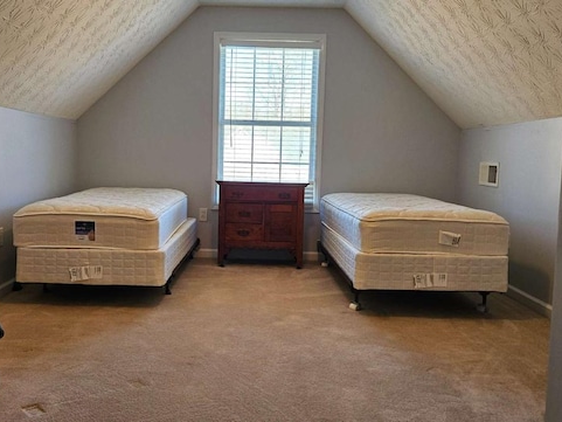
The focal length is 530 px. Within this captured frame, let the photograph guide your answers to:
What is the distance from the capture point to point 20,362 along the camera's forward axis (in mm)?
2124

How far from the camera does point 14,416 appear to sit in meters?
1.69

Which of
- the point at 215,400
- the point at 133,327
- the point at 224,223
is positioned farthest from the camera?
the point at 224,223

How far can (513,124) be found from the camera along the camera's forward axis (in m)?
3.64

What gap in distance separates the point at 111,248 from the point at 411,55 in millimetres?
2685

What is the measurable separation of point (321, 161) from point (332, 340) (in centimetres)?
231

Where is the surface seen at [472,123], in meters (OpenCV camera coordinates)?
(1.52, -0.70, 4.30)

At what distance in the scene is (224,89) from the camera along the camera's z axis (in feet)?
15.0

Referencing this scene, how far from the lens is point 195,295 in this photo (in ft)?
10.9

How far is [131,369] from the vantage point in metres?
2.11

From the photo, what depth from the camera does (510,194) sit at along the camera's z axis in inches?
144

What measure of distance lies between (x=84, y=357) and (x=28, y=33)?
165cm

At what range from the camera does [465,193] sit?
449 cm

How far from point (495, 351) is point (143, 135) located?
325cm

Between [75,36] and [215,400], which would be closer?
[215,400]

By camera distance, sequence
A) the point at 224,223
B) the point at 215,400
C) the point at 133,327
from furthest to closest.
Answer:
the point at 224,223 > the point at 133,327 > the point at 215,400

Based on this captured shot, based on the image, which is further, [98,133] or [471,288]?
[98,133]

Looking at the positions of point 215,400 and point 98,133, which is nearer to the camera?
point 215,400

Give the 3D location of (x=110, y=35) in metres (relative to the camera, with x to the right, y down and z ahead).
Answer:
(-1.15, -1.18, 3.50)

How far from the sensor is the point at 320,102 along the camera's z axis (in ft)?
15.0

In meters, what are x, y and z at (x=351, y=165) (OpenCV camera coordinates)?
(0.61, -0.40, 4.65)

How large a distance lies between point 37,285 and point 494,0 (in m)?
3.14

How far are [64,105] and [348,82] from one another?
7.65 feet
